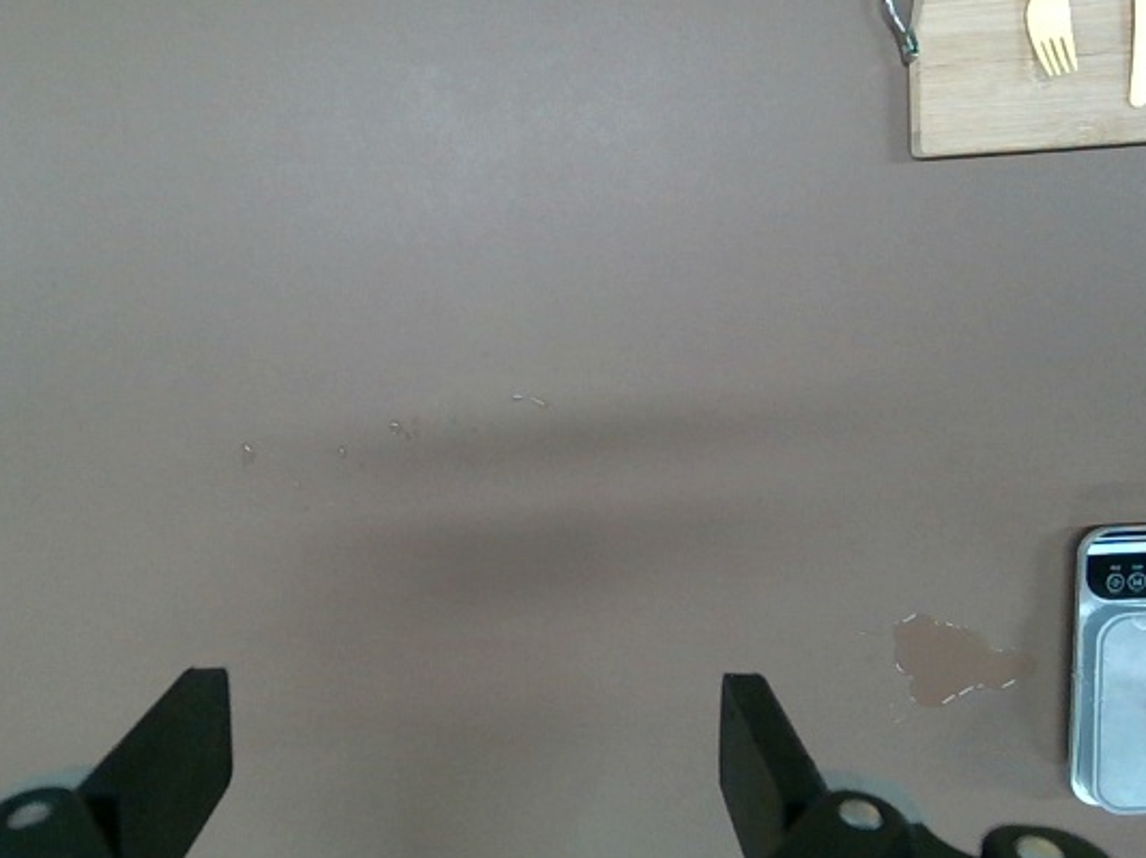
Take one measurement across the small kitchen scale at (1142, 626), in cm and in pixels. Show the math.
True size ≈ 19.8 cm
Edge pixels: (1141, 525), (1141, 811)
Size in pixels = 811 − 525 = 286 px
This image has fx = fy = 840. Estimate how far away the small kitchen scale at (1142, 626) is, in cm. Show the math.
Distance = focal length × true size / size in pixels = 840 × 19.8 / 286 = 58.2 cm
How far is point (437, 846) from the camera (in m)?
0.616
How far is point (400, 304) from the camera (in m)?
0.556
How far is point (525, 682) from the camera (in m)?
0.596
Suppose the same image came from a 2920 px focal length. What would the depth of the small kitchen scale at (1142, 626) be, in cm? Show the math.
Distance = focal length × true size / size in pixels = 2920 × 19.8 / 286 = 202.2 cm
